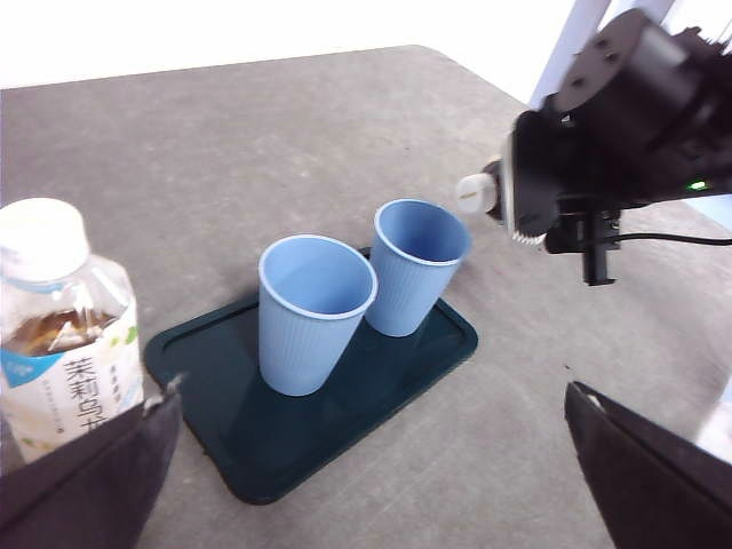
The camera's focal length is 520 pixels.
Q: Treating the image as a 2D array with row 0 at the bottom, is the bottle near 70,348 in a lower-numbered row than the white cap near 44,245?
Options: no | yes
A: yes
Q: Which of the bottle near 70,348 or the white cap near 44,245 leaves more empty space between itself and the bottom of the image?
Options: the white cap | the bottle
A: the white cap
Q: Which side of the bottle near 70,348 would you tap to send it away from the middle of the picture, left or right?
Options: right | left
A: right
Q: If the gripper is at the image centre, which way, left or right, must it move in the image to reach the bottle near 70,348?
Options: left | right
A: left
